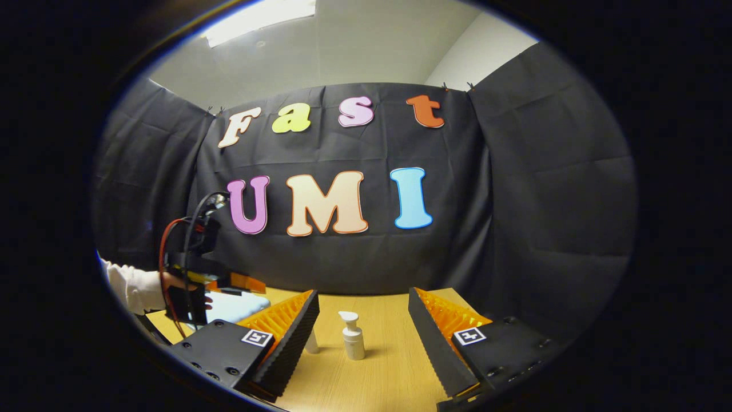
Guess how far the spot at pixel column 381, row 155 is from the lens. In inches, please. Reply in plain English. Looking through the camera, the spot at pixel column 381, row 155 is about 34.4 in away.
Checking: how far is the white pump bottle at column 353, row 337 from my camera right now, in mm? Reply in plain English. In camera coordinates, the white pump bottle at column 353, row 337 has a depth of 311 mm.
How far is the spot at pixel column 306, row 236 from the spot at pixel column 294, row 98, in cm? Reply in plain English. The distance from the spot at pixel column 306, row 236 to the spot at pixel column 294, row 98 is 110.9 cm.
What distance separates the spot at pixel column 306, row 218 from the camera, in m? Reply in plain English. The range from the camera to the spot at pixel column 306, row 218 is 0.806 m.
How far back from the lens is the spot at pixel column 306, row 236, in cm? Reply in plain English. From the viewpoint of this photo, the spot at pixel column 306, row 236 is 79.5 cm away.
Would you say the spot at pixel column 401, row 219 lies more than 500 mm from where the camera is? yes
